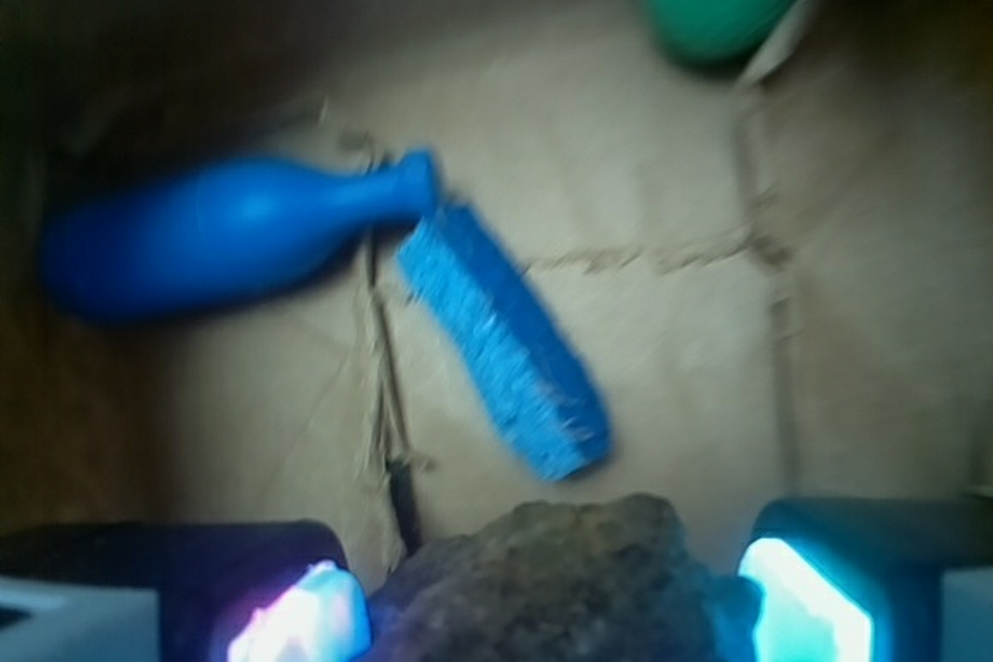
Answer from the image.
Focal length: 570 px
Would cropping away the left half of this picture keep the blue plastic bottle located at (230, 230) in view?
no
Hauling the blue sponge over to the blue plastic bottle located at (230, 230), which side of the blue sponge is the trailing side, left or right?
right
